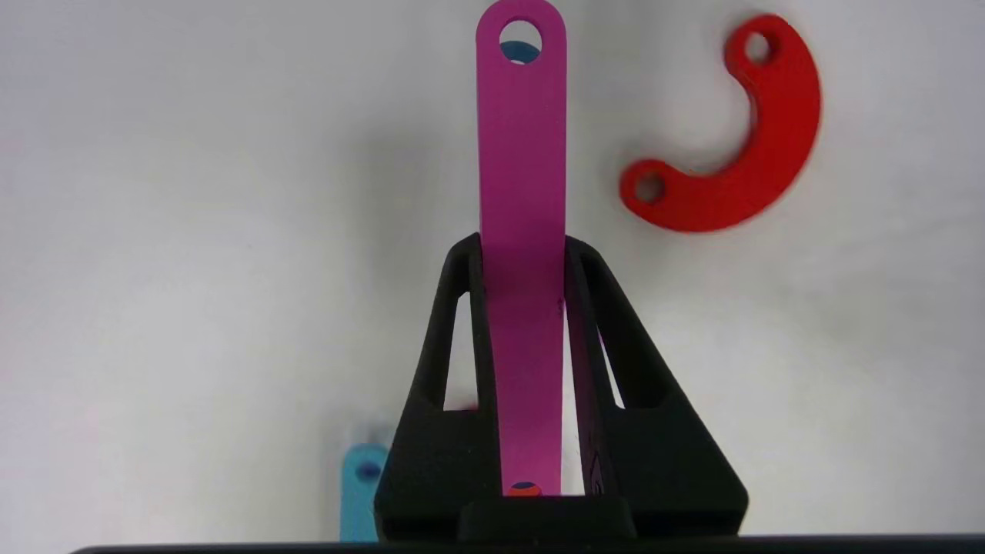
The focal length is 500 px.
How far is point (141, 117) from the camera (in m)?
0.16
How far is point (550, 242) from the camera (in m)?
0.12
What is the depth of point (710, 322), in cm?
17.3
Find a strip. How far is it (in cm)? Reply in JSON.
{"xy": [522, 154], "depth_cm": 10.9}
